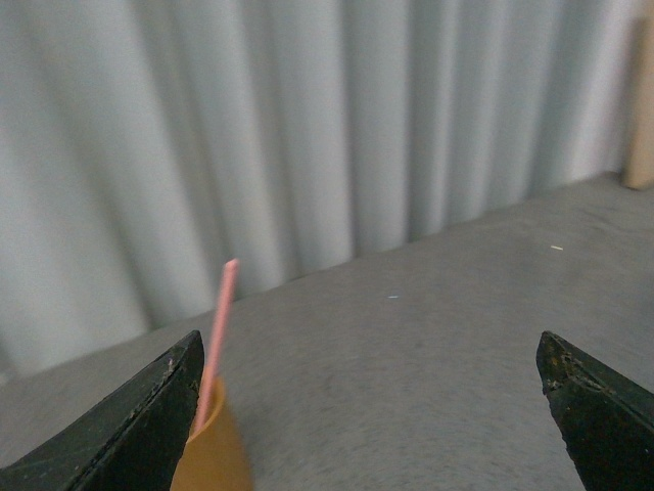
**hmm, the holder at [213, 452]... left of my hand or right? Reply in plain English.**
Relative to my fingers, the holder at [213, 452] is on my left.

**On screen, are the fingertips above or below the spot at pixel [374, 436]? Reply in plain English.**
The fingertips appear above the spot at pixel [374, 436] in the 2D image.

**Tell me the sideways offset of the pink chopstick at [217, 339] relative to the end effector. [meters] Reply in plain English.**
Lining my fingers up with the pink chopstick at [217, 339] takes a sideways move of 0.090 m to the left.

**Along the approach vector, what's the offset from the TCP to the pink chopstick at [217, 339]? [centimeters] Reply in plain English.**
The fingertips would draw even with the pink chopstick at [217, 339] after a forward move of 15.2 cm.

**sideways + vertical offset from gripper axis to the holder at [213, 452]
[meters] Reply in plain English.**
The alignment correction needed for the holder at [213, 452] in the gripper frame is 0.094 m to the left and 0.211 m down.

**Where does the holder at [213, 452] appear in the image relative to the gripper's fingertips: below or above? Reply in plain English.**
In the image, the holder at [213, 452] is below the gripper's fingertips.

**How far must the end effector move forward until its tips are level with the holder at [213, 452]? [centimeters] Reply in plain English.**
Projected onto the approach axis, the distance from the fingertips to the holder at [213, 452] comes to 10.9 cm.

